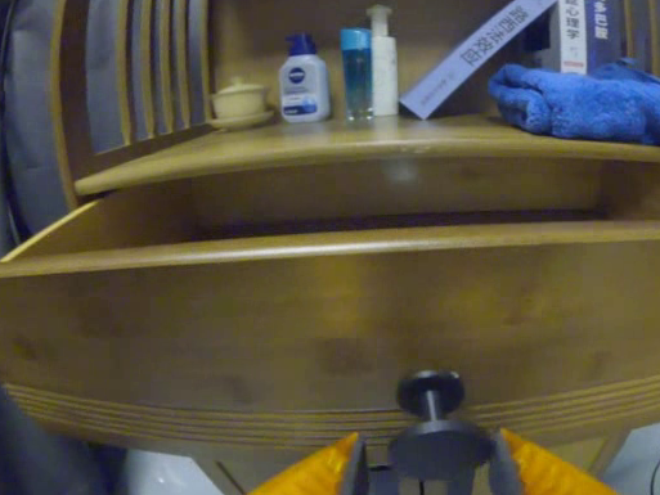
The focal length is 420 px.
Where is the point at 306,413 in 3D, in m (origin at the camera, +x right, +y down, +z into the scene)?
(-0.013, 0.080, 0.168)

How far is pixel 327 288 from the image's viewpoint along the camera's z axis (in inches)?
5.61

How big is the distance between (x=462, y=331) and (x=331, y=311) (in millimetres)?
48

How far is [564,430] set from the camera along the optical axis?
0.513 feet

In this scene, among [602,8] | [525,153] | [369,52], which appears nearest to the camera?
[525,153]

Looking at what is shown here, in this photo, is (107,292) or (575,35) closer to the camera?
(107,292)

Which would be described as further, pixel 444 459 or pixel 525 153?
pixel 525 153

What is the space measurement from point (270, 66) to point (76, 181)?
39.0 cm

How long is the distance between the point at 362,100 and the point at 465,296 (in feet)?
1.50

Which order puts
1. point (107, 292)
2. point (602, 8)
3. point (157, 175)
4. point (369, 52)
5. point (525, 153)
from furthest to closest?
point (369, 52) > point (602, 8) > point (157, 175) > point (525, 153) > point (107, 292)

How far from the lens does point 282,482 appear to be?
106 mm

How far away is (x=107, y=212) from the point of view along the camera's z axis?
307 millimetres

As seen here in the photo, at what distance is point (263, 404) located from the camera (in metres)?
0.17

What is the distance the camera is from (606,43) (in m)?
0.36

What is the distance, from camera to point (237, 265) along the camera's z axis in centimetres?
14.3

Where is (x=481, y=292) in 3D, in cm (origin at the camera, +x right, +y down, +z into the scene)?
(5.2, 1.7, 13.7)

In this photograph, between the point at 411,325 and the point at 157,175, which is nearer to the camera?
the point at 411,325

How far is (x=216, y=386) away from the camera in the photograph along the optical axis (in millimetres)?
168

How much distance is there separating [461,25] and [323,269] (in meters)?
0.59

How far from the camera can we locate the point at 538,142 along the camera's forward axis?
0.27 meters

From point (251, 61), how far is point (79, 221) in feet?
1.43

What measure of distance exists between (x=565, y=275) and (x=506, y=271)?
0.075ft

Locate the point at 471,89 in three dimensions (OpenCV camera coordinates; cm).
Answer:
(19.7, -27.8, 56.8)
